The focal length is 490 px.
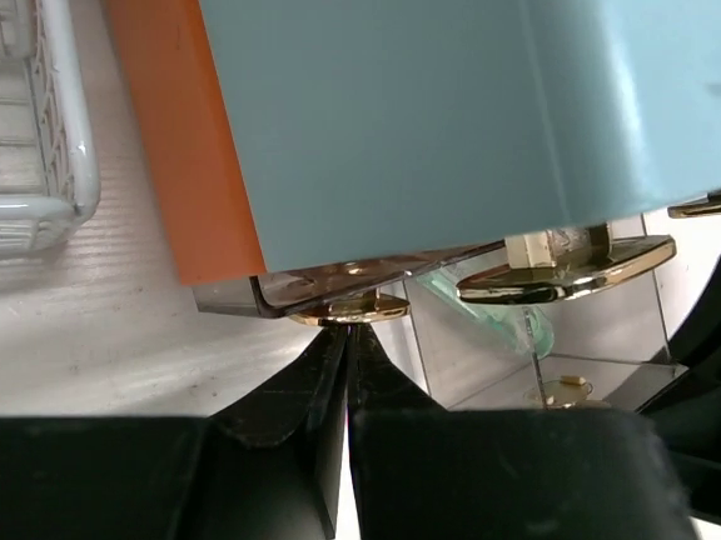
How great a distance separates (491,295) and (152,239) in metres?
0.11

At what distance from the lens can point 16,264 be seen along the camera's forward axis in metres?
0.14

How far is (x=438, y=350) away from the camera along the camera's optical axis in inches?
8.46

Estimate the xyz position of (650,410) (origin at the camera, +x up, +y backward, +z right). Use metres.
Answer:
(-0.055, -0.188, 0.114)

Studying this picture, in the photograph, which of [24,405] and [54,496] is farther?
[24,405]

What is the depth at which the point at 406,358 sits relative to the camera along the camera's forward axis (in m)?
0.21

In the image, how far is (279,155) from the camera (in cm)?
8.2

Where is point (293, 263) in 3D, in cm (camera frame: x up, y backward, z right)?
(0.1, -8.6, -1.2)

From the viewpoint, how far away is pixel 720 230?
367mm

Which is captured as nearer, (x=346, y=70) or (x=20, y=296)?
(x=346, y=70)

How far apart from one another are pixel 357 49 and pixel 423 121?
0.047 feet

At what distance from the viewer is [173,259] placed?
15.9 cm

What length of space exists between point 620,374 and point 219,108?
0.20 meters

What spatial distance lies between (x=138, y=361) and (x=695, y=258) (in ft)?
1.19

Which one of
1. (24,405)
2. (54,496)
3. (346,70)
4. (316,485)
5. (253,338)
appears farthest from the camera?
(253,338)

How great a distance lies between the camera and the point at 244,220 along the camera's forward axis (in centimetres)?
9.3

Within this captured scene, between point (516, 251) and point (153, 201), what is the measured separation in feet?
0.38

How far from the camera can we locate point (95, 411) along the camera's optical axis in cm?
14.4

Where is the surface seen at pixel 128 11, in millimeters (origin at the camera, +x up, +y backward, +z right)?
(67, -128, -60)

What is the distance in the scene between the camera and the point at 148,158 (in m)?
0.15

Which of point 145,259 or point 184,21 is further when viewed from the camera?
point 145,259

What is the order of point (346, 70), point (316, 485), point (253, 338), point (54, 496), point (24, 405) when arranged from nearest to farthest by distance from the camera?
point (54, 496) → point (346, 70) → point (316, 485) → point (24, 405) → point (253, 338)
